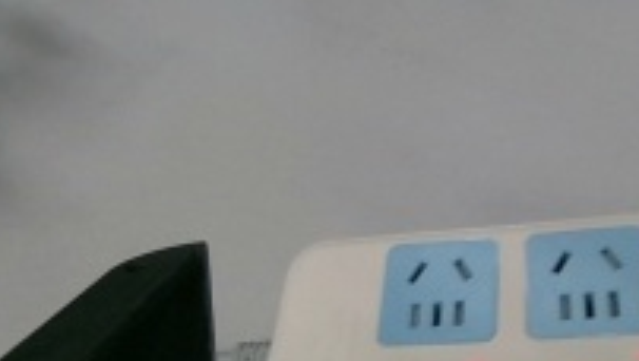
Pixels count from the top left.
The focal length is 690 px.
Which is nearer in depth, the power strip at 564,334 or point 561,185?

power strip at 564,334

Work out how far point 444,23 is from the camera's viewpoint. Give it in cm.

31.3

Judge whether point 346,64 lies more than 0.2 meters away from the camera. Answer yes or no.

yes

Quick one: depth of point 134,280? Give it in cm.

8.8

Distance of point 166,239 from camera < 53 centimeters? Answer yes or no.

yes

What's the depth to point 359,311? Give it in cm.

19.9

